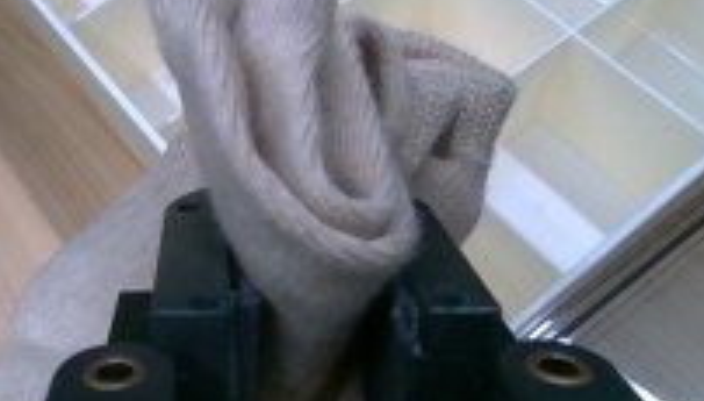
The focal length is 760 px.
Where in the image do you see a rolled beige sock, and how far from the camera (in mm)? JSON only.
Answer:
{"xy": [311, 106], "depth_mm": 78}

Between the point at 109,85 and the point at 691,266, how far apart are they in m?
0.196

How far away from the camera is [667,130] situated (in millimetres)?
244

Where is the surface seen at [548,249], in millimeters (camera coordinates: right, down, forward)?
(65, 17, 271)

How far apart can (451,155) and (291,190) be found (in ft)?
0.090

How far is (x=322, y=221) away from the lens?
0.076 metres

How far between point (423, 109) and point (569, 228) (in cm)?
19.5

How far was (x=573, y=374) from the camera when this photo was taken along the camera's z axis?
72 mm

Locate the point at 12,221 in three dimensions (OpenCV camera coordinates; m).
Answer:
(-0.129, 0.008, 0.273)

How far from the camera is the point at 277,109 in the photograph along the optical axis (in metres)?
0.077

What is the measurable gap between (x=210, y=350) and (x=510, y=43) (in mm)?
228

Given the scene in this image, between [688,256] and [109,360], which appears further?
[688,256]

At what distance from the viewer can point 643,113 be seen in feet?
0.817

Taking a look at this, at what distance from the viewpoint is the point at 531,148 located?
11.27 inches

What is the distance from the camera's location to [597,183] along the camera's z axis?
28.0cm

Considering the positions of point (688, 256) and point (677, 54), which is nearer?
point (688, 256)

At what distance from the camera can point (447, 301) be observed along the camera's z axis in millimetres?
77
